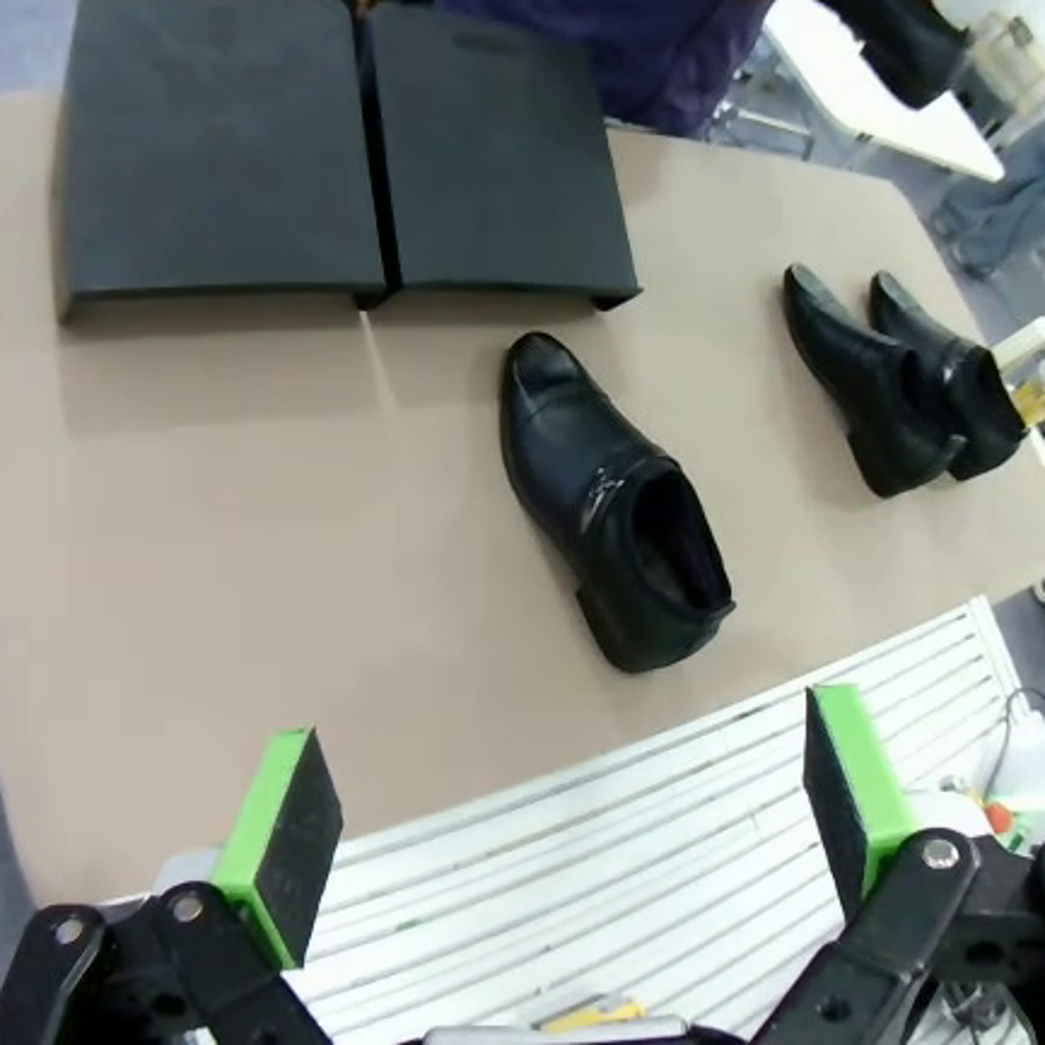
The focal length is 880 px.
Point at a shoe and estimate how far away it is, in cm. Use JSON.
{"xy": [611, 500], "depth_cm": 57.1}
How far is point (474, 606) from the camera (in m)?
0.584
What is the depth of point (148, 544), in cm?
49.2
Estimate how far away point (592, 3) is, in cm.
78.7
